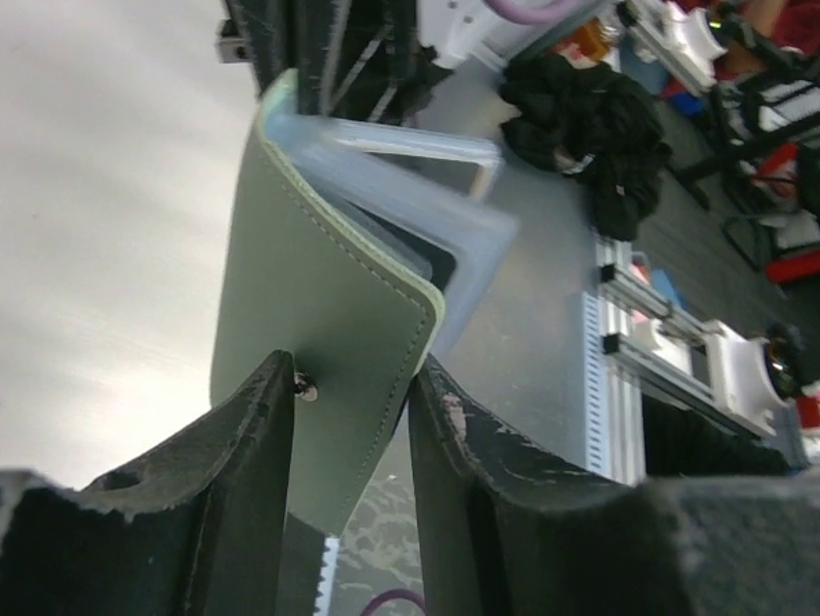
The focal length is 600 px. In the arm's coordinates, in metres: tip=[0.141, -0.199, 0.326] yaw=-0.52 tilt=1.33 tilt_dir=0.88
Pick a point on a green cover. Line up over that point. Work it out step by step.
Green cover: at (325, 301)
Spot straight below the gripper: (350, 361)
Error right in the picture: about -0.012 m
Error up in the picture: about 0.011 m
Picture right, in the arm's axes = (cos(yaw), sin(yaw)) = (cos(-0.52), sin(-0.52)) = (0.868, -0.497)
Picture up, in the arm's axes = (-sin(yaw), cos(yaw)) = (0.497, 0.868)
Move = error right * picture right + error up * picture up = -0.012 * (0.868, -0.497) + 0.011 * (0.497, 0.868) = (-0.005, 0.016) m
Goal = tip + move = (0.141, -0.199) + (-0.005, 0.016) = (0.136, -0.183) m
Distance to move = sqrt((-0.005)^2 + 0.016^2) = 0.017 m
Lined up before the move (within 0.02 m)? 0.017 < 0.02, so yes
